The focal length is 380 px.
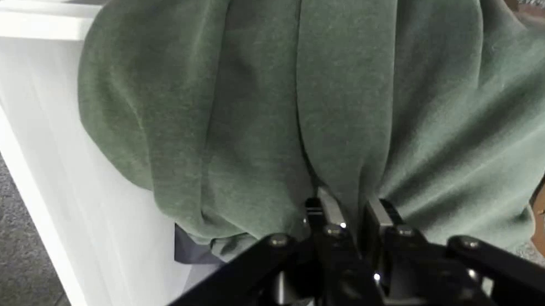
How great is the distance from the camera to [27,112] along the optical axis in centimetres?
29.7

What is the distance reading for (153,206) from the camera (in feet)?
1.833

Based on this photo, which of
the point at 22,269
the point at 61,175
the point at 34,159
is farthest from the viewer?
the point at 22,269

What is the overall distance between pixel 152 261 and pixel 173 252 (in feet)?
0.327

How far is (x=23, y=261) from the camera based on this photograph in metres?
1.521

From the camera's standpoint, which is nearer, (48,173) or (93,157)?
(48,173)

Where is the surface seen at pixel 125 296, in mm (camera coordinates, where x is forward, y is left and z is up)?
(488, 193, -189)

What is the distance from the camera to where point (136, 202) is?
500mm

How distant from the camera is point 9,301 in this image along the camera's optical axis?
1.677 m

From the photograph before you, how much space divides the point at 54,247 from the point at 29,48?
0.177m

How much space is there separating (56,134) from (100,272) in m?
0.175

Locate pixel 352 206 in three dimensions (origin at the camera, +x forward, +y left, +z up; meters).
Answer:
(0.165, -0.035, -0.023)

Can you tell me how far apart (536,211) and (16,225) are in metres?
1.609

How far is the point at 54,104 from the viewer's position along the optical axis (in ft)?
1.068

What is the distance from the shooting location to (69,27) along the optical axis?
23.6cm

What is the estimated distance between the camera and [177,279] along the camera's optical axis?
708 millimetres

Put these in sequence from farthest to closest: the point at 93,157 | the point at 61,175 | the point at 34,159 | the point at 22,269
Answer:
1. the point at 22,269
2. the point at 93,157
3. the point at 61,175
4. the point at 34,159

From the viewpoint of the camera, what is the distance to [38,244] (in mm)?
1454

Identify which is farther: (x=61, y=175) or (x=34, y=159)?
(x=61, y=175)

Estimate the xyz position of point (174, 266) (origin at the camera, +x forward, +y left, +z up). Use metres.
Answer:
(0.685, 0.179, -0.208)

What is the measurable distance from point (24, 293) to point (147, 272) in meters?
1.470

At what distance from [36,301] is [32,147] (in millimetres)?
1735
